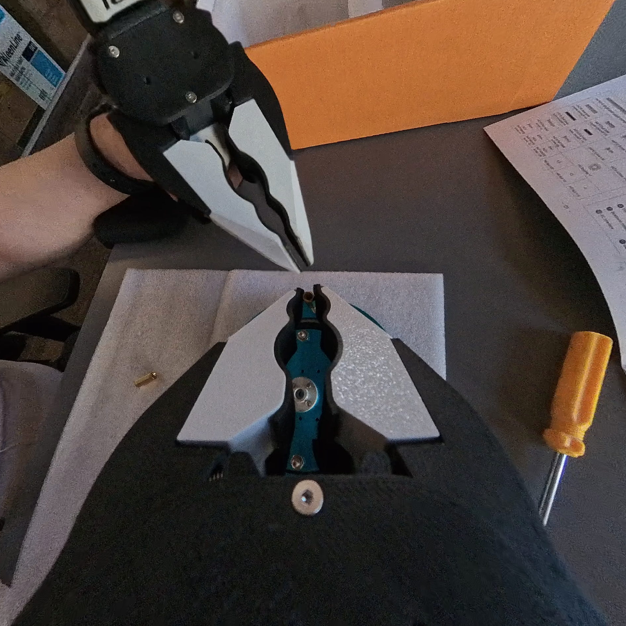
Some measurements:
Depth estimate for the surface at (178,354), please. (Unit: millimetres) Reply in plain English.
The surface at (178,354) has a depth from the camera of 215 mm.

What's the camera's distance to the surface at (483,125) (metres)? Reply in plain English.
The surface at (483,125) is at a depth of 0.227 m.

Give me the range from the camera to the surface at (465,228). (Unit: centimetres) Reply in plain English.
In this image, the depth of the surface at (465,228) is roughly 20.1 cm.

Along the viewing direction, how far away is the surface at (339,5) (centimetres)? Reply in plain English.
Relative to the camera, the surface at (339,5) sits at a depth of 26.4 cm.

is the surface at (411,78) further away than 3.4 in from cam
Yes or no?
Yes.

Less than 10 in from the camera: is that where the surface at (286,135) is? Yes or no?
Yes.

